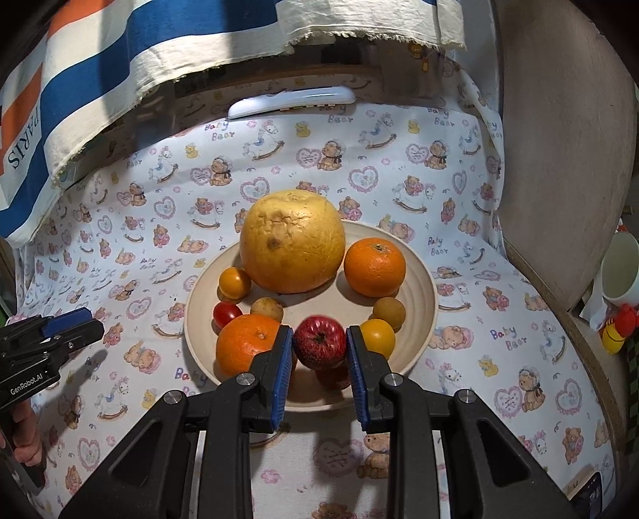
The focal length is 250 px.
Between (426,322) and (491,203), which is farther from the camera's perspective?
(491,203)

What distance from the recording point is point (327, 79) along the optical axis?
0.294m

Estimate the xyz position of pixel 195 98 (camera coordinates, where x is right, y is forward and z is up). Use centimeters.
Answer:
(-20.2, 28.7, 27.6)

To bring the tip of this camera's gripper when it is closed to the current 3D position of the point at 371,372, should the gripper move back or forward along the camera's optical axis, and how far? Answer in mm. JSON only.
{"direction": "back", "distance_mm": 47}

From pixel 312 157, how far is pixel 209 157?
121mm

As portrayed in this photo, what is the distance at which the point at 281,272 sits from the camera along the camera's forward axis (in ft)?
0.554

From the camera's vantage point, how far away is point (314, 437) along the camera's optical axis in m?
0.118

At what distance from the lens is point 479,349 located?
15.8 centimetres

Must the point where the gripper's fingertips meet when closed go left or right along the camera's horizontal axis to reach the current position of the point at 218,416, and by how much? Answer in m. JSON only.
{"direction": "left", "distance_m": 0.031}

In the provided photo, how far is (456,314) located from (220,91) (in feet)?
1.431

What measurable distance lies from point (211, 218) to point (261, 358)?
0.250 metres

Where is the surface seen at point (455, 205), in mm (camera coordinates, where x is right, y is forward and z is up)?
(175, 273, 82)

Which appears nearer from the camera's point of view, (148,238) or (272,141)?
(272,141)

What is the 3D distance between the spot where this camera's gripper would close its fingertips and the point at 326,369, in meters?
0.022

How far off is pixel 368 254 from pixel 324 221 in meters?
0.041

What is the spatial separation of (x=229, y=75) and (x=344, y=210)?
302mm

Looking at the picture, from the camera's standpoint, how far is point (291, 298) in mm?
198

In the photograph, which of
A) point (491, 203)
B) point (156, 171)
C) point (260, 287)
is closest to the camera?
point (260, 287)

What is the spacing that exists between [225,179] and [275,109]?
0.101 metres

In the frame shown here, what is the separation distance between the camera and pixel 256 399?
0.072 meters

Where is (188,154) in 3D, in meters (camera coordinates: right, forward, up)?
(-0.153, 0.234, 0.134)

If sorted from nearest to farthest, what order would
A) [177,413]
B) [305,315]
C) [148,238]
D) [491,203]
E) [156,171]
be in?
[177,413]
[305,315]
[156,171]
[491,203]
[148,238]

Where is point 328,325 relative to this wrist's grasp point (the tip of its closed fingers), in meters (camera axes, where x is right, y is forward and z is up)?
(0.003, -0.016, 0.010)

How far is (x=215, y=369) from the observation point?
137 millimetres

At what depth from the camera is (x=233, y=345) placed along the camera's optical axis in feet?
0.403

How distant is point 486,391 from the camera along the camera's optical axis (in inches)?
5.10
